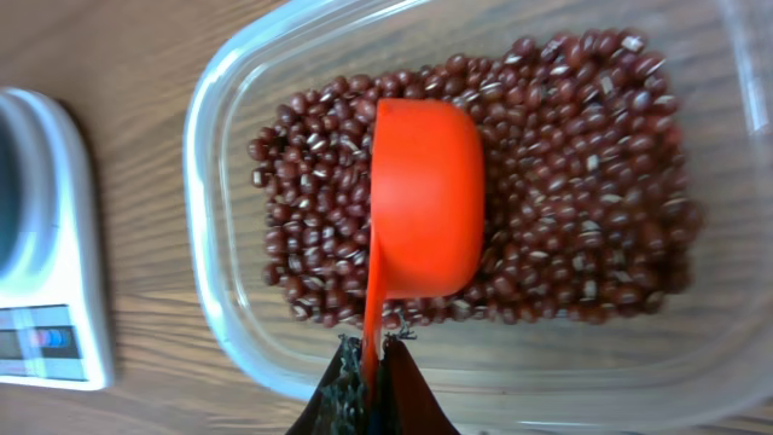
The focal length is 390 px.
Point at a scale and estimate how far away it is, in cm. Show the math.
Position in the image: (54, 343)
Edge pixels: (56, 104), (56, 387)
Size in pixels = 387 − 104 = 283 px
True size ≈ 20.3 cm
Depth = focal length × true size / size in pixels = 390 × 20.3 / 283 = 28.0 cm
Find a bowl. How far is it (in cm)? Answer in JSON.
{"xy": [669, 369], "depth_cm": 13.5}
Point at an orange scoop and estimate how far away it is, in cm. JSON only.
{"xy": [428, 186], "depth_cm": 10.5}
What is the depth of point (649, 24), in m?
0.134
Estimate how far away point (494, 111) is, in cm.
12.9
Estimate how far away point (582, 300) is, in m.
0.114
